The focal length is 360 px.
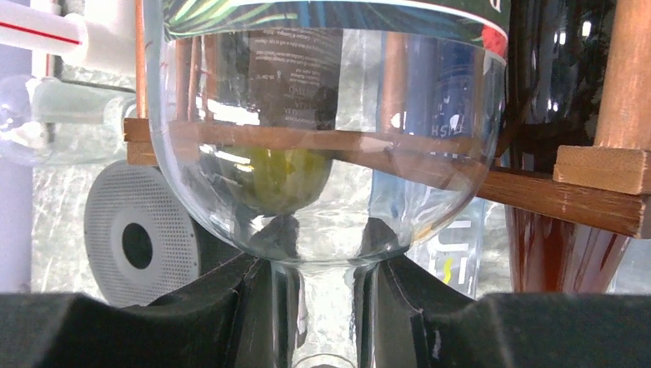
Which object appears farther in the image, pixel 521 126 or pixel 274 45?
pixel 521 126

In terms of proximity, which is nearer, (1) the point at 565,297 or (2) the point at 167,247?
(1) the point at 565,297

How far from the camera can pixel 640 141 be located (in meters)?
0.070

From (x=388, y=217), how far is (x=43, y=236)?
0.766m

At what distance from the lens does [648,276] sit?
25.0 cm

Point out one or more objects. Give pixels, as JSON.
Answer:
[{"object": "clear glass wine bottle", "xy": [325, 152]}]

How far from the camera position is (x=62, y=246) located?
0.624 metres

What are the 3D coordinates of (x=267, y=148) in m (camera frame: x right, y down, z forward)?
(-0.012, -0.007, 0.073)

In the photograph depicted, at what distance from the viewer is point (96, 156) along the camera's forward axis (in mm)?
424

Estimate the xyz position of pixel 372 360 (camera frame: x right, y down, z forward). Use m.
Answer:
(0.015, 0.055, 0.112)

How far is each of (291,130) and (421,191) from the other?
0.032 metres

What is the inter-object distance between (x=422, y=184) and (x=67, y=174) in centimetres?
67.2

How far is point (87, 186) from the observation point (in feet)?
1.876

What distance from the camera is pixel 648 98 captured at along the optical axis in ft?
0.231

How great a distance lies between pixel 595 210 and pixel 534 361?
63 mm

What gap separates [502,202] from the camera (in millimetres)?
101

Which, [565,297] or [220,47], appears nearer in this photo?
[565,297]

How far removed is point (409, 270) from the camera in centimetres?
9.1
